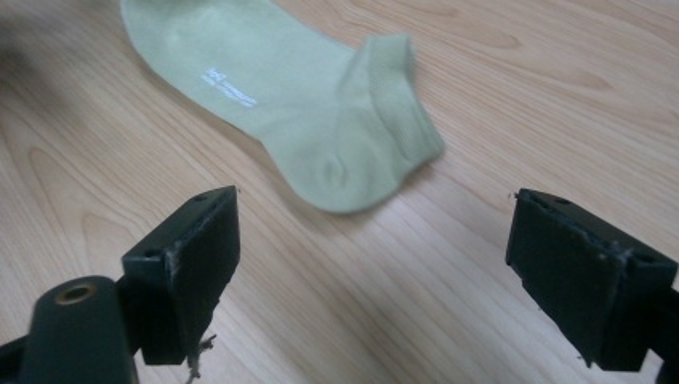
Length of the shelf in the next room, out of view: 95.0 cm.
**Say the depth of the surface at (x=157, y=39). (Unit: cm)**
21.1 cm

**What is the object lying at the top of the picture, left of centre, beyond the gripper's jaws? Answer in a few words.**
A pale green ankle sock

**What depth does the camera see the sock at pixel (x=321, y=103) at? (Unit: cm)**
17.5 cm

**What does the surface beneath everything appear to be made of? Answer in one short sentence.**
It appears to be made of light wood or a wood-look laminate.

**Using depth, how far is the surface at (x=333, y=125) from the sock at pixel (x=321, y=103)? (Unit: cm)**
1.7 cm

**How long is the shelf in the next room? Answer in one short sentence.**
The shelf in the next room is 95.0 cm long.

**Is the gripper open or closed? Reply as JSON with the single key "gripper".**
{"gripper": "open"}

